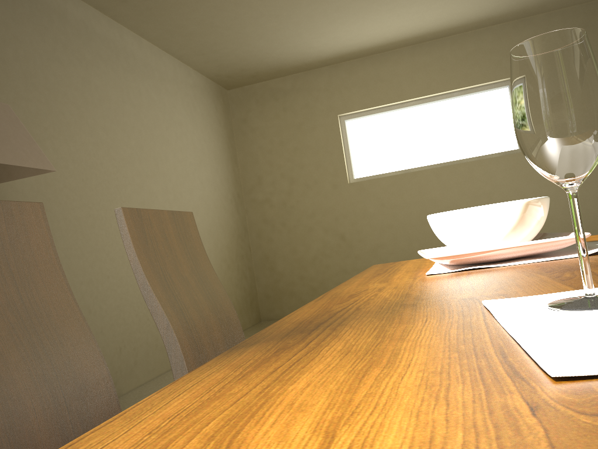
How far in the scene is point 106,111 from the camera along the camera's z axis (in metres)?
4.08

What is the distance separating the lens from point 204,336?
3.88ft

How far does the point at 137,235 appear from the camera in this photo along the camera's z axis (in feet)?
3.67

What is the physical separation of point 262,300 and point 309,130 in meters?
2.21

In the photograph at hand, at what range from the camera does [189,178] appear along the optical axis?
527 cm

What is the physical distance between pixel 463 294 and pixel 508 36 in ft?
19.6

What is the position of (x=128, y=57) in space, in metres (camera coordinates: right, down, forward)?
(-1.49, -1.46, 4.51)

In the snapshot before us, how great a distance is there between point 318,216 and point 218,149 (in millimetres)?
1441

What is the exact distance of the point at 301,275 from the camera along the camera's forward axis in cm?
643

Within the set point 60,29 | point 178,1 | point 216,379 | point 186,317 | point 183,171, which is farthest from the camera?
point 183,171

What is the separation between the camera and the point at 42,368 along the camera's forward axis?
72 cm

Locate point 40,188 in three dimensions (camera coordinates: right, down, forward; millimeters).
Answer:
(-1635, -227, 3278)

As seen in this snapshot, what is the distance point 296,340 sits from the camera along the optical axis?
503 mm

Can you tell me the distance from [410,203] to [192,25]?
3.07 m

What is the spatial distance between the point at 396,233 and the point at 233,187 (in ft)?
6.74

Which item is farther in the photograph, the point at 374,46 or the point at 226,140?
the point at 226,140

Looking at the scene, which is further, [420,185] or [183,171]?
[420,185]

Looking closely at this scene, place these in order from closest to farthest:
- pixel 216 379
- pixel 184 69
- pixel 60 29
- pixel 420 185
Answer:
pixel 216 379 < pixel 60 29 < pixel 184 69 < pixel 420 185

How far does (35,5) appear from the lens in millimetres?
3497

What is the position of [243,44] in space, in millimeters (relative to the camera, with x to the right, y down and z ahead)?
(-571, -1839, 5302)

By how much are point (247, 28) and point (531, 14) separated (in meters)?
3.13

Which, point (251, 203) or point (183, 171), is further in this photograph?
point (251, 203)

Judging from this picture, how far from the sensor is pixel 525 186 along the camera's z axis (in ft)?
18.8
